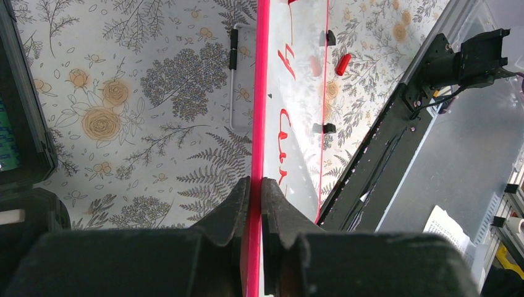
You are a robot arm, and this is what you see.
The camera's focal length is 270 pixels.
| axial distance tip to the red marker near (344, 61) | 338 mm. |
| lateral gap to the red marker near (344, 61) | Right by 144 mm. |
